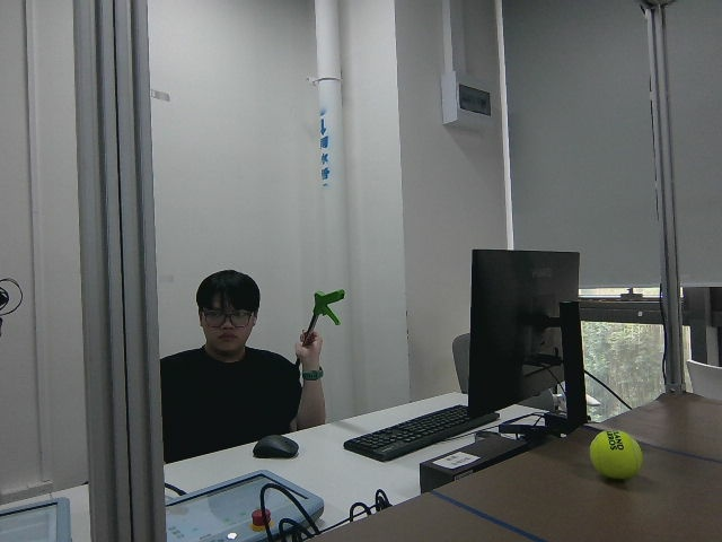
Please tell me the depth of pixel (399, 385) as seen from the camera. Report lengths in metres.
2.46 m

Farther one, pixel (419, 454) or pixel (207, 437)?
pixel (207, 437)

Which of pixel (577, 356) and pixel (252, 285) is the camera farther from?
pixel (252, 285)

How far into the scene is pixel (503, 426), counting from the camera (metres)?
1.19 m

